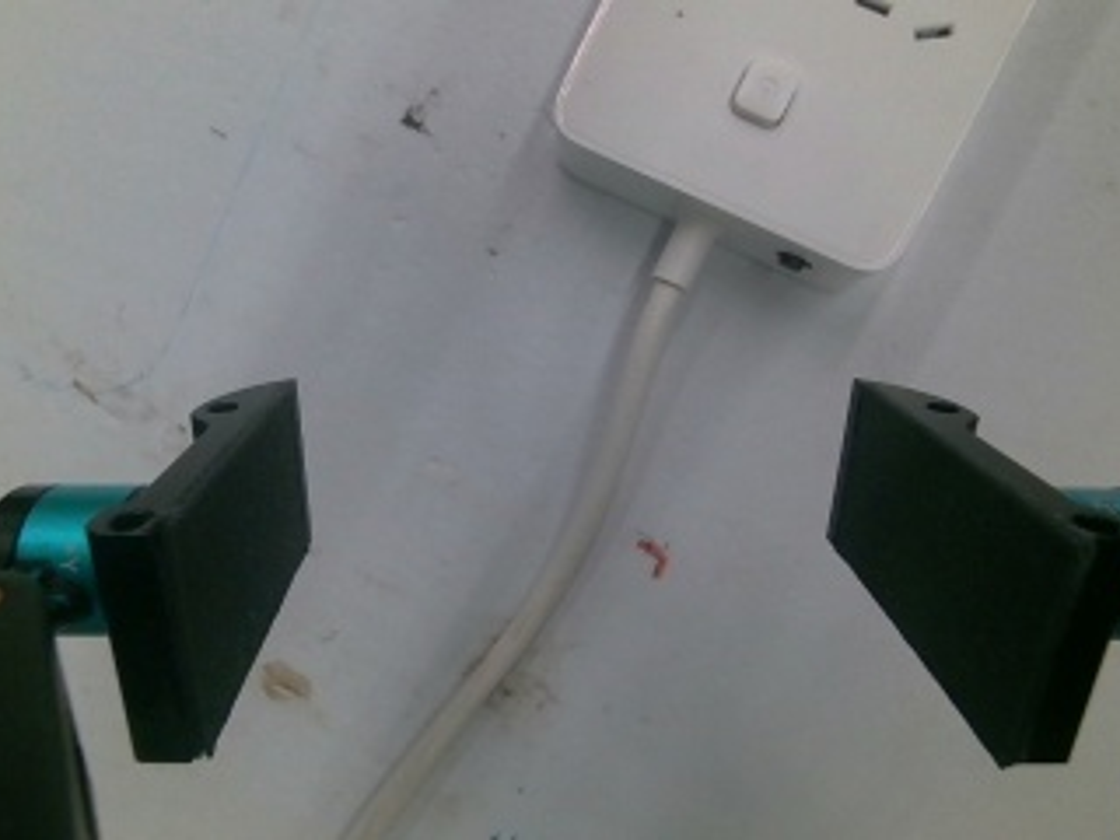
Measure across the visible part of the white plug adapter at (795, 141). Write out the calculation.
Actual span ≈ 8.6 cm
Opposite edges: (565, 141), (960, 141)
Apparent span = 960 - 565 = 395 px
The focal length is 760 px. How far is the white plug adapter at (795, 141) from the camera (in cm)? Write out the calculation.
Distance from the camera = focal length · actual span / apparent span = 760 · 8.6 / 395 = 16.5 cm
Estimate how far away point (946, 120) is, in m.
0.165
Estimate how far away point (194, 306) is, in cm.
22.1
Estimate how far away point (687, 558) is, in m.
0.204
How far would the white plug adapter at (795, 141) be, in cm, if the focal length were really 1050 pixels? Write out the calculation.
Distance from the camera = focal length · actual span / apparent span = 1050 · 8.6 / 395 = 22.9 cm
